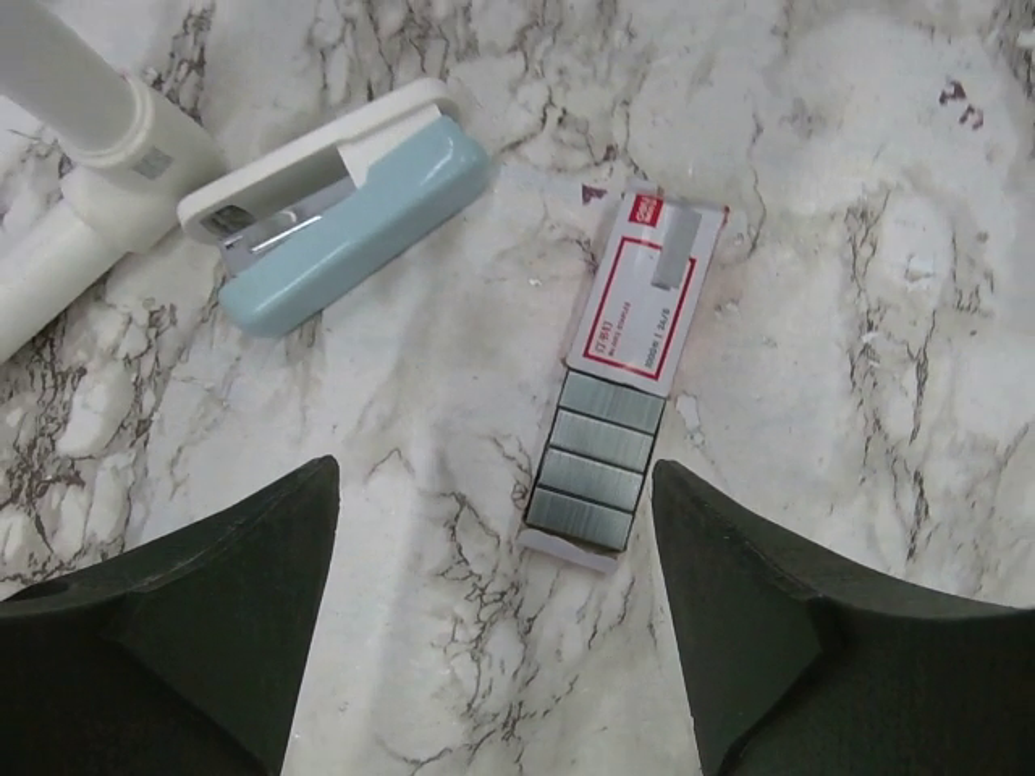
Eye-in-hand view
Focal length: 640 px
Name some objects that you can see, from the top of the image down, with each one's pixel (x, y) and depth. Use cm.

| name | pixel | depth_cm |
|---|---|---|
| white stand | [135, 154] | 19.5 |
| light blue stapler | [296, 228] | 21.6 |
| box of staples | [623, 359] | 21.0 |

